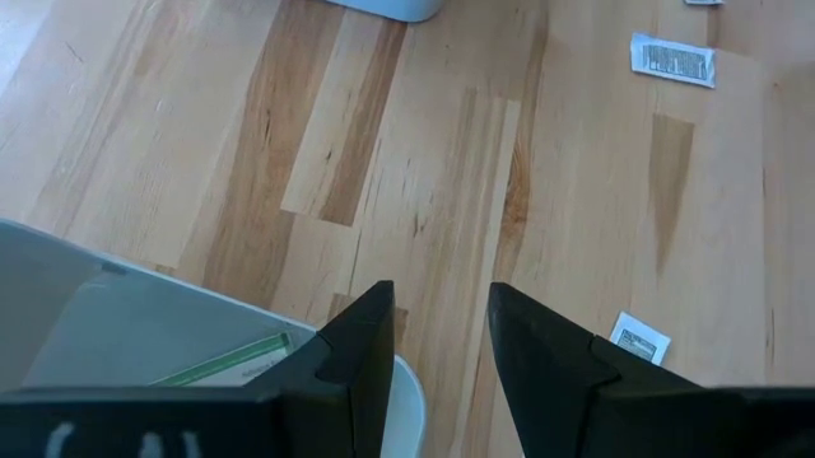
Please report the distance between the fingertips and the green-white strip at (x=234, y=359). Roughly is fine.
16 cm

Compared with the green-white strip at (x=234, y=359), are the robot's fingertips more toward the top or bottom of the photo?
top

